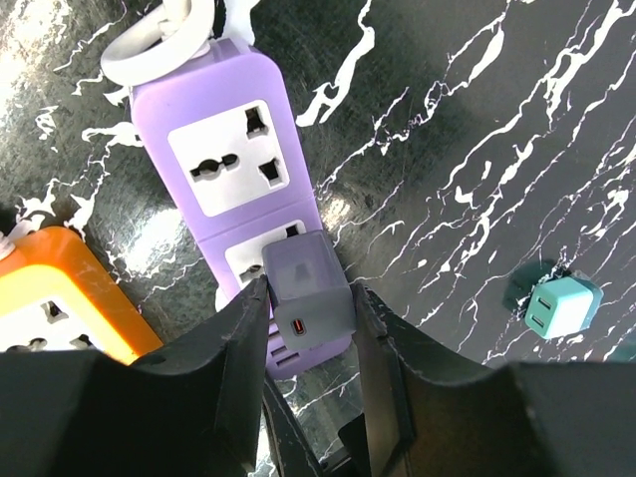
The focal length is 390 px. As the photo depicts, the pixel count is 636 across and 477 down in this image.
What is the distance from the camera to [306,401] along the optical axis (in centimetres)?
27.1

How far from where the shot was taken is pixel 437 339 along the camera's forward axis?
0.29 m

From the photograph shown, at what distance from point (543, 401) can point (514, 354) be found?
360 mm

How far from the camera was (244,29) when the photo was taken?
153mm

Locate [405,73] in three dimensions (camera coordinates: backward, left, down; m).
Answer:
(-0.185, -0.042, -0.079)

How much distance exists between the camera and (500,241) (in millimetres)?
265

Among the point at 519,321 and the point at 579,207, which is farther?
the point at 519,321

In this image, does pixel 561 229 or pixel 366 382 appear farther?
pixel 561 229

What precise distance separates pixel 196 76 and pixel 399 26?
0.10 m

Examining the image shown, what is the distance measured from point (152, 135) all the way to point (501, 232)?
22.7 centimetres

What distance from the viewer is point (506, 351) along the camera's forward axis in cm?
33.5

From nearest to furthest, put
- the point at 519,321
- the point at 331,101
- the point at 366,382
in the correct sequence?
the point at 366,382, the point at 331,101, the point at 519,321

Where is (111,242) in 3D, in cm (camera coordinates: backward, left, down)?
(-17.3, 9.2, 0.2)

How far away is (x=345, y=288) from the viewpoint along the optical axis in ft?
0.45

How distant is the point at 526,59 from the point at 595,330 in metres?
0.30

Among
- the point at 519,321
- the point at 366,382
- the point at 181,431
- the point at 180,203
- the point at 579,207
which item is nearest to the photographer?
the point at 181,431

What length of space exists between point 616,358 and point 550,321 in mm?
213

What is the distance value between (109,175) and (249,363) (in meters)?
0.11

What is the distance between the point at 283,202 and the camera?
0.15 meters

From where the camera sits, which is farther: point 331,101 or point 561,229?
point 561,229

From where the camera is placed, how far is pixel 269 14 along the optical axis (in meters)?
0.15

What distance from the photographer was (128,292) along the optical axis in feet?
0.61

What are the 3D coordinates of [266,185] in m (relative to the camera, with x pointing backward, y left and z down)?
(-0.143, 0.019, -0.020)
